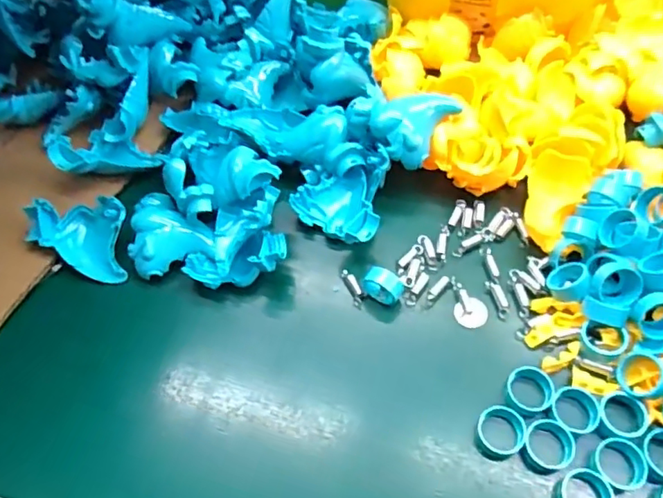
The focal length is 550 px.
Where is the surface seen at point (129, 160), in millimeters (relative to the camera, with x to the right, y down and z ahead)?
(-161, -71, 438)

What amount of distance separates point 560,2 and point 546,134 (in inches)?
5.86

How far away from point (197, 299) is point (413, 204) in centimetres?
17.2

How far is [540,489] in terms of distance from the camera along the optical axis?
0.289 metres

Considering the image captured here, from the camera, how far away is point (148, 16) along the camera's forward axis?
43.2cm

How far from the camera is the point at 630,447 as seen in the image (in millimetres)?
291

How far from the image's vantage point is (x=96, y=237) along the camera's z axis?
1.259ft

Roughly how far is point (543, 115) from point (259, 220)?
0.710ft

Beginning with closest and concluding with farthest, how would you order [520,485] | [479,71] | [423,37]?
[520,485], [479,71], [423,37]

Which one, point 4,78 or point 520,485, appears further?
point 4,78

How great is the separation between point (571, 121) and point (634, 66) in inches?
2.91

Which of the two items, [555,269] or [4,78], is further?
[4,78]

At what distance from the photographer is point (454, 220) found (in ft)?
1.254

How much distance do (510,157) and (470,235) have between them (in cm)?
5.8

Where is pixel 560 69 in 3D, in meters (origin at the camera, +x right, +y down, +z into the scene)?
(0.174, -0.137, 0.412)

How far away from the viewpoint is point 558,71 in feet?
1.354

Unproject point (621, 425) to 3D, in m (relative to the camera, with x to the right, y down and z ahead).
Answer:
(0.164, 0.100, 0.307)

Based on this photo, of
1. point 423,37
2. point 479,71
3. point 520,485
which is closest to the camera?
point 520,485

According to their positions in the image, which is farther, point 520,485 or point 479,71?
point 479,71

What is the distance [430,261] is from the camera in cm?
36.6

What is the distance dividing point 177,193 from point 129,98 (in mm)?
112

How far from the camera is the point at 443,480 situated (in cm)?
30.5

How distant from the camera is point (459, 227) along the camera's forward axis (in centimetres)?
38.0
